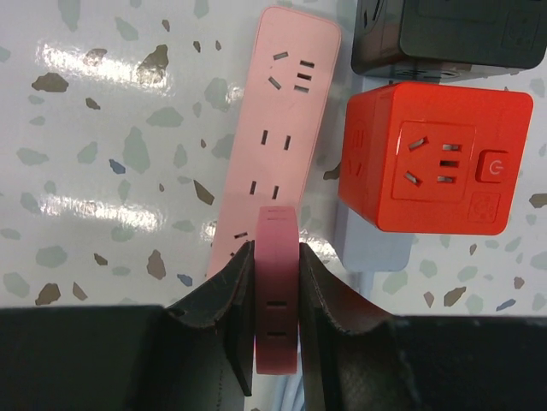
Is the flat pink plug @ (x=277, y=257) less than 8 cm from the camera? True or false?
False
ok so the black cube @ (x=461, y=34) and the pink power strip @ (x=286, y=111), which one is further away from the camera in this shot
The pink power strip
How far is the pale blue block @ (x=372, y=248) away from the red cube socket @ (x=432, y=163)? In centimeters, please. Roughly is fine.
8 cm
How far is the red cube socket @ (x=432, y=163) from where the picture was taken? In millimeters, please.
132 mm
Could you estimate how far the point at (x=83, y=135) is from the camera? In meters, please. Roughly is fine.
0.20 m
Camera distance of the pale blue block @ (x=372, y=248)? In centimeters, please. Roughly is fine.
21 cm
